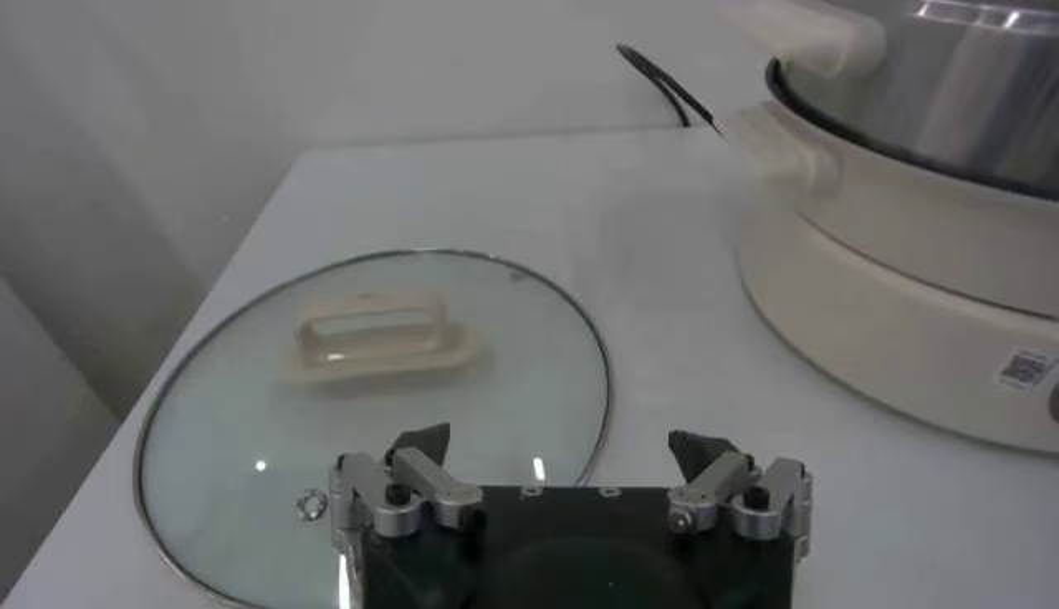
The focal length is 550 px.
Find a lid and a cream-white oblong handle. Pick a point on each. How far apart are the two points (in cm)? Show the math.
Lid: at (406, 341), depth ≈ 32.1 cm
Cream-white oblong handle: at (791, 164), depth ≈ 28.6 cm
Gap across the image ≈ 23.2 cm
Depth gap = 32.1 - 28.6 = 3.5 cm
Total distance = √(gap across the image² + depth gap²) = √(23.2² + 3.5²) = 23.5 cm
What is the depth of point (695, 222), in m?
0.486
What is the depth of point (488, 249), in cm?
46.5
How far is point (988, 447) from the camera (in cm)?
30.0
